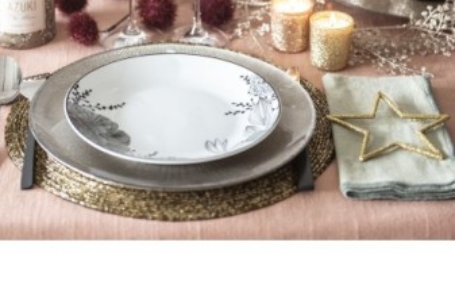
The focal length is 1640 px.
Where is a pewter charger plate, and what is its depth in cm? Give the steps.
Location: (176, 173)
Opposite edges: (30, 124), (311, 130)
Size in the image = √((311 − 30)² + (130 − 124)²) = 281 px
Physical size ≈ 30.1 cm
Depth = focal length × physical size ÷ size in the image = 1640 × 30.1 ÷ 281 = 175.7 cm
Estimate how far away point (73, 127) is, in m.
1.751
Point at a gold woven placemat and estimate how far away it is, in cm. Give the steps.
Location: (165, 199)
Opposite edges: (19, 166), (324, 169)
Size in the image = √((324 − 19)² + (169 − 166)²) = 305 px
Physical size ≈ 31.8 cm
Depth = focal length × physical size ÷ size in the image = 1640 × 31.8 ÷ 305 = 171.0 cm
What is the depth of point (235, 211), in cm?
168.5
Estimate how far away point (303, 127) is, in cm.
178.7
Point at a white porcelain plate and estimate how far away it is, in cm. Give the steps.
Location: (173, 107)
Opposite edges: (65, 107), (278, 110)
Size in the image = √((278 − 65)² + (110 − 107)²) = 213 px
Physical size ≈ 23.8 cm
Depth = focal length × physical size ÷ size in the image = 1640 × 23.8 ÷ 213 = 183.2 cm
